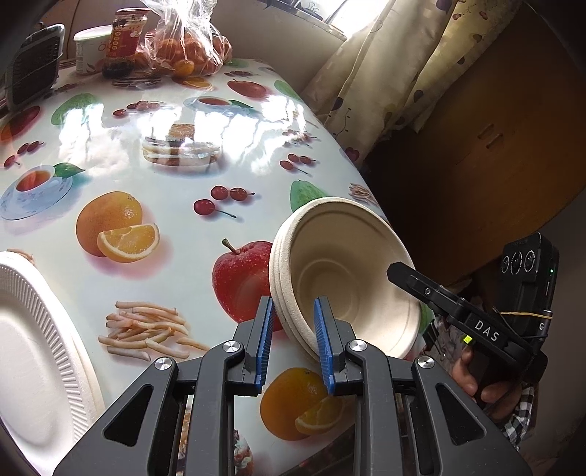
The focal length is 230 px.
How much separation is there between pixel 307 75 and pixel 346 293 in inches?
29.89

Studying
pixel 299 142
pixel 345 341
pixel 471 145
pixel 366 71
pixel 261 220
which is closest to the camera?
pixel 345 341

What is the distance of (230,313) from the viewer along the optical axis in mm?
166

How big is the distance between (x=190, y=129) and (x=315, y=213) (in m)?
0.20

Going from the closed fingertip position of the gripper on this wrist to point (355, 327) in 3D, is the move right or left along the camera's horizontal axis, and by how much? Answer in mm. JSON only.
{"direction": "right", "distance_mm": 56}

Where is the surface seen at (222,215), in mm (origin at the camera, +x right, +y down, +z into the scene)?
(-65, -29, 204)

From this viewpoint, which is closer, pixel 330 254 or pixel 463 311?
pixel 463 311

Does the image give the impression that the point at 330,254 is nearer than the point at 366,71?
Yes

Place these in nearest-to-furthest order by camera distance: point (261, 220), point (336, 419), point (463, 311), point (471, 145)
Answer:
point (463, 311)
point (336, 419)
point (261, 220)
point (471, 145)

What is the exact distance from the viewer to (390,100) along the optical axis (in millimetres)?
451

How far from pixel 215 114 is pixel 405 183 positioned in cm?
85.8

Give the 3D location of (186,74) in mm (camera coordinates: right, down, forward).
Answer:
(-190, -311, 286)

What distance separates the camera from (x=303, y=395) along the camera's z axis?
15.6 cm

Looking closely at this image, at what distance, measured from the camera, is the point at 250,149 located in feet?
0.89

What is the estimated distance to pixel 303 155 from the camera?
321 millimetres

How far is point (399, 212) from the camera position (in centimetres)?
91.8

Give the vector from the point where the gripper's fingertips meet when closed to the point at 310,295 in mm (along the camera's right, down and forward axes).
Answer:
(15, 5, 48)

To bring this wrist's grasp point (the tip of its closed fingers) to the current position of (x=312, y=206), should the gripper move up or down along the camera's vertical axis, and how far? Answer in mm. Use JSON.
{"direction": "up", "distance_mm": 62}

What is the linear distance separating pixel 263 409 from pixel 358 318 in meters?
0.11

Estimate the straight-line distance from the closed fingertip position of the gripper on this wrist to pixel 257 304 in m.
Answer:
0.06

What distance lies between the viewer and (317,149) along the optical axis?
34.5 cm

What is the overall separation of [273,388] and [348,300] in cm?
9.9

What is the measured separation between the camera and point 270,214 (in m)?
0.23

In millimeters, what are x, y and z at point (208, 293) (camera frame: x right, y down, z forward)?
(-65, 36, 164)

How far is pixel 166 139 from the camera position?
209mm

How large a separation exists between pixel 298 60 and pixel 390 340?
785mm

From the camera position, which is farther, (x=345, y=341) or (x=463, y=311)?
(x=463, y=311)
